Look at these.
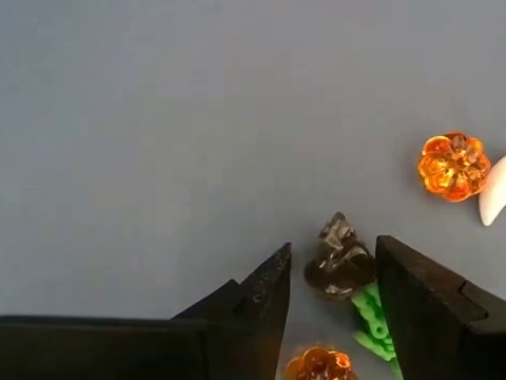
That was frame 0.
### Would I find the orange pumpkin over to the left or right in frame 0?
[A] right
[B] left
[A]

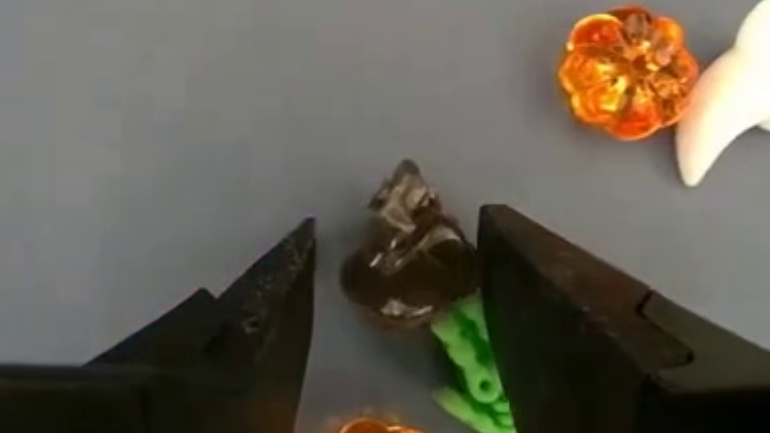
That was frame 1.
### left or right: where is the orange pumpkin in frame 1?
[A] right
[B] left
[A]

